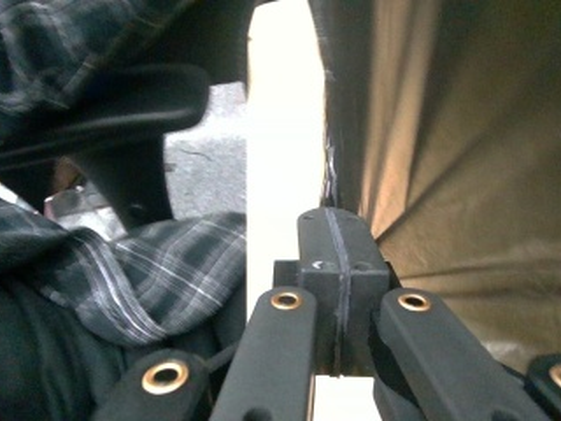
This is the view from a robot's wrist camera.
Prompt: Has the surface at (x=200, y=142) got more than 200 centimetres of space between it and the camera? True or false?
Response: False

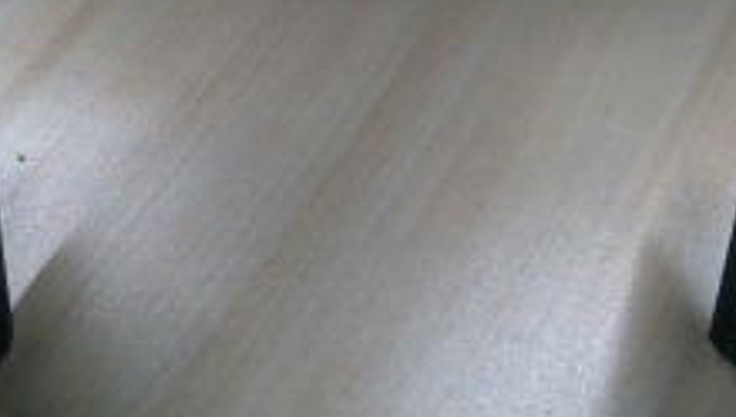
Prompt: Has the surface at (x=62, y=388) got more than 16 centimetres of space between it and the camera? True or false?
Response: False

